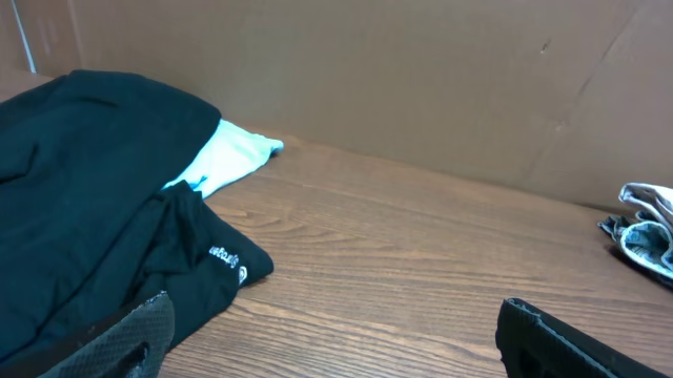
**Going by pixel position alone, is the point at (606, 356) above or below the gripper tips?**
below

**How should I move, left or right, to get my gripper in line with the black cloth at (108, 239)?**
left

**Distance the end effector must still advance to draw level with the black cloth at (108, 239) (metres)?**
0.157

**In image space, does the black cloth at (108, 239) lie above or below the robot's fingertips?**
above

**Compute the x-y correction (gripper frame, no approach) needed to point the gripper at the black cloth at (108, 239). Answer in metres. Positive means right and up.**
(-0.185, -0.085)

